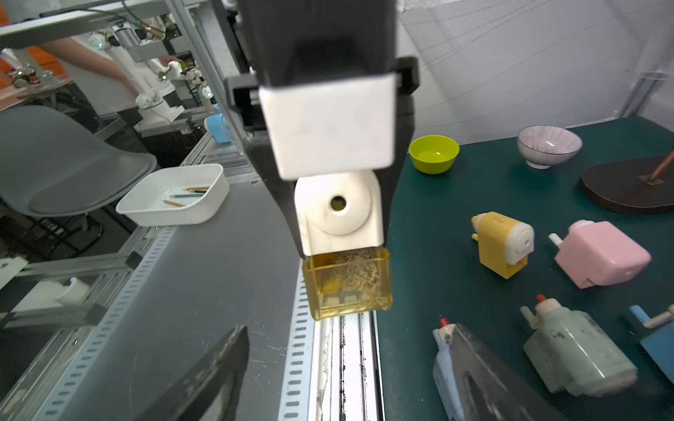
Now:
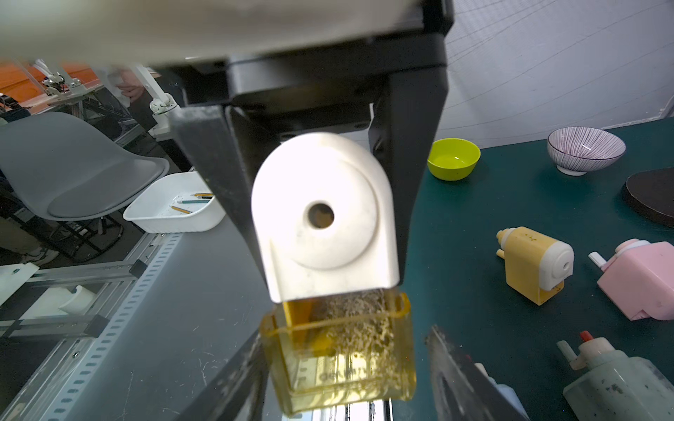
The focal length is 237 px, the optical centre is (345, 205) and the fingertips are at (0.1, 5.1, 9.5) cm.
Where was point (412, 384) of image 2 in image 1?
[389, 302]
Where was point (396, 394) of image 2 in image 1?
[380, 307]
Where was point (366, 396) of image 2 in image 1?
[359, 309]
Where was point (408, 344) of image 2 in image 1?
[388, 277]
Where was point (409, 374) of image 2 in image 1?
[388, 296]
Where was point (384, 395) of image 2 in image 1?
[371, 308]
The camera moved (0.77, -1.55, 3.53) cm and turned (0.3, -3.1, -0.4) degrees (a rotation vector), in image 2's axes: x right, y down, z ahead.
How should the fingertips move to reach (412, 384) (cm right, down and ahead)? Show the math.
Match in image 1: (389, 302)
Lens distortion: small
Corrected for the turn = (389, 302) rotated by (-0.3, 3.1, 0.4) degrees = (402, 305)
Parallax in y = 305 − 384 = -79 px
Pixels from centre = 305 − 205 = 100 px
Depth = (focal length × move down − pixels from centre × move ahead) ÷ parallax = (237 × (-1.55) − 100 × 3.53) ÷ (-79) = (-367.35 − 353) ÷ (-79) = -720.35 ÷ (-79) = 9.1 cm
Right of the camera ≈ 2.6 cm
Down from the camera ≈ 6.4 cm
From the fingertips = (right, down, depth) − fingertips = (2.6, 6.4, 9.1) − (0.1, 5.1, 9.5) = (2.5, 1.3, -0.4) cm
Is that point where the fingertips would close? maybe
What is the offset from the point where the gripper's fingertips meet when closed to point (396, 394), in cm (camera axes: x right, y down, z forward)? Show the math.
Match in image 1: (380, 307)
Lens distortion: small
Corrected for the turn = (380, 307) rotated by (-0.3, 3.1, 0.4) degrees = (393, 310)
Parallax in y = 310 − 394 = -84 px
Pixels from centre = 310 − 205 = 105 px
Depth = (focal length × move down − pixels from centre × move ahead) ÷ parallax = (237 × (-1.55) − 105 × 3.53) ÷ (-84) = (-367.35 − 370.65) ÷ (-84) = -738 ÷ (-84) = 8.8 cm
Right of the camera ≈ 1.9 cm
Down from the camera ≈ 6.6 cm
From the fingertips = (right, down, depth) − fingertips = (1.9, 6.6, 8.8) − (0.1, 5.1, 9.5) = (1.8, 1.5, -0.7) cm
Is that point where the fingertips would close? maybe
